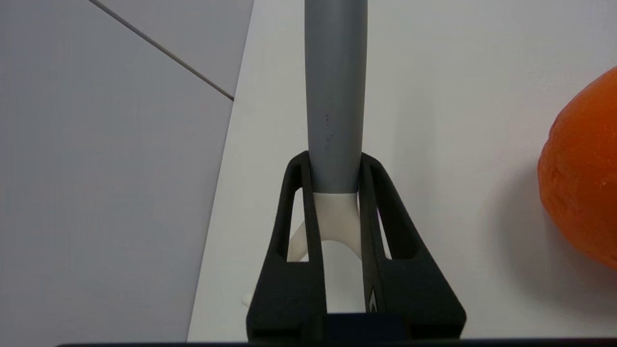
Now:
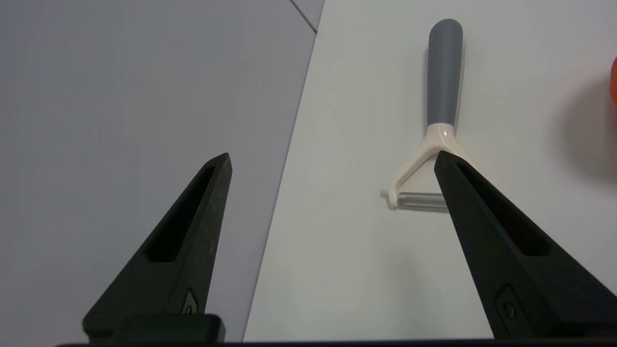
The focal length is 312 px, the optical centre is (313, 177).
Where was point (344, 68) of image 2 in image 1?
[264, 139]
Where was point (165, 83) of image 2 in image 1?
[5, 206]
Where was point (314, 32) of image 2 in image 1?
[231, 99]
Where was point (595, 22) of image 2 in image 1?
[516, 92]
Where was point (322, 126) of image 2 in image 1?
[242, 209]
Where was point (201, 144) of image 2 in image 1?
[71, 268]
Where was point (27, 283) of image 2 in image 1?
out of view
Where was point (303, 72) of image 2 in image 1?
[222, 143]
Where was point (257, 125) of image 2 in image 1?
[160, 221]
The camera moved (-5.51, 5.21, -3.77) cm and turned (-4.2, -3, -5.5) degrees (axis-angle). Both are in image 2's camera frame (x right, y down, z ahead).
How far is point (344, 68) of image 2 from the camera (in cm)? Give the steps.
Same point in image 1: (264, 139)
Lens distortion: small
Without the rotation = (264, 139) rotated by (4.2, 3, 5.5) degrees = (285, 112)
Parallax in x = 285 - 344 = -59 px
Pixels from centre = 285 - 313 = -28 px
Depth = (focal length * move right - pixels from centre * move ahead) / parallax = (312 * (-5.51) - (-28) * (-3.77)) / (-59) = (-1719.12 - 105.56) / (-59) = -1824.68 / (-59) = 30.9 cm
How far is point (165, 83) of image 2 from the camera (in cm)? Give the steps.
Same point in image 1: (5, 206)
Lens distortion: small
Without the rotation = (5, 206) rotated by (4.2, 3, 5.5) degrees = (36, 155)
Parallax in x = 36 - 165 = -129 px
Pixels from centre = 36 - 313 = -277 px
Depth = (focal length * move right - pixels from centre * move ahead) / parallax = (312 * (-5.51) - (-277) * (-3.77)) / (-129) = (-1719.12 - 1044.29) / (-129) = -2763.41 / (-129) = 21.4 cm
